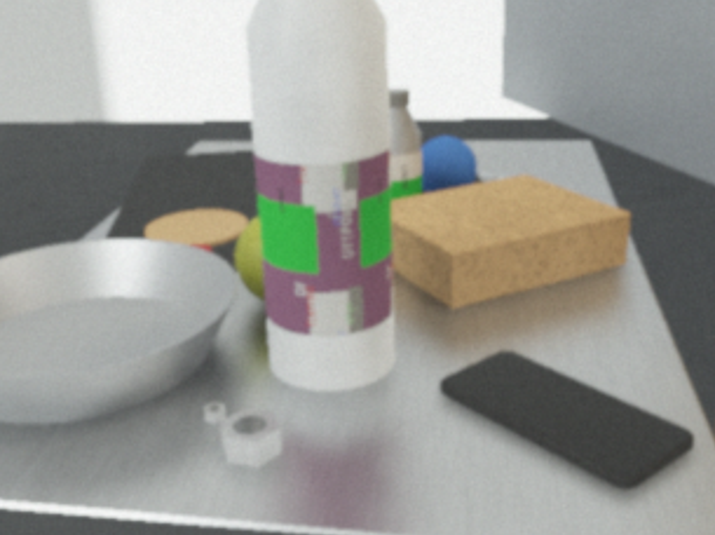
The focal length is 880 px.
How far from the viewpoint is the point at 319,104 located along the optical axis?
51.2cm

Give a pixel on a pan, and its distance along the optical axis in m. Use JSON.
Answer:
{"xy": [43, 322], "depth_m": 0.685}

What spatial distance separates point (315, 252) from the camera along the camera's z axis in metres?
0.547

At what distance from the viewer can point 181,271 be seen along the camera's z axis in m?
0.713

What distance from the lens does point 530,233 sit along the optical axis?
71.0 cm

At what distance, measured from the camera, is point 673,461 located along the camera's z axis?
0.502 m

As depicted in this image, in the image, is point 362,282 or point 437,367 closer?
point 362,282

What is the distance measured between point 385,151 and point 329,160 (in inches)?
1.71

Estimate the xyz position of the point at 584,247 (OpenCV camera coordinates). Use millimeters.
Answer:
(186, -17, 736)

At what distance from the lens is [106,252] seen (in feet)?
2.406

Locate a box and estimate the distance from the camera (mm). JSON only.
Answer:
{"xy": [502, 238], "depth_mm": 702}

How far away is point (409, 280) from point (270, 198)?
0.758 feet

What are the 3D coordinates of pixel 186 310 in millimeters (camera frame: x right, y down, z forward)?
(-137, 34, 697)

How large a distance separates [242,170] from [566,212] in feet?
1.517

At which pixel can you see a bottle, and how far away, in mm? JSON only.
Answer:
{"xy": [322, 156], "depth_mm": 524}

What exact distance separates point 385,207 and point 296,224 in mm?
60

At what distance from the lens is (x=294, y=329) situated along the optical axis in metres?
0.574

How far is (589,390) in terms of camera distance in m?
0.561

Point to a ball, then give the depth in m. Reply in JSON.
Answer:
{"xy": [446, 165], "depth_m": 0.903}
